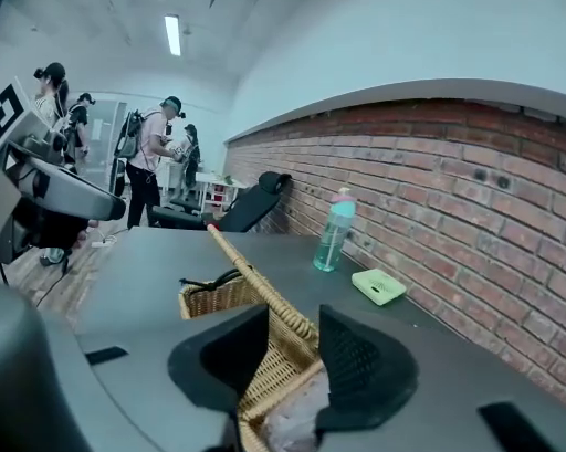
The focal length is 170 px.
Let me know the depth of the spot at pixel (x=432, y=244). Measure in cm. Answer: Close to 41.1 centimeters.
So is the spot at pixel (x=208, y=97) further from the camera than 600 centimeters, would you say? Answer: nope
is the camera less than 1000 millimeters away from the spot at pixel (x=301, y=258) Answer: yep
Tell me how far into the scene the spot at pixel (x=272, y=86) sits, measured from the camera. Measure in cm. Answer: Estimated at 135.8 centimeters.
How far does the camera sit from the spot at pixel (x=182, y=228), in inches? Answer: 30.7 inches or so.
